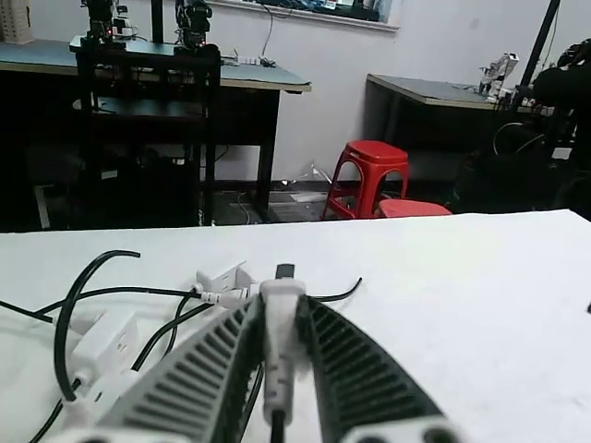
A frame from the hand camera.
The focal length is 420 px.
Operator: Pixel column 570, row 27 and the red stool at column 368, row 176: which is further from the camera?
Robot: Pixel column 570, row 27 is further.
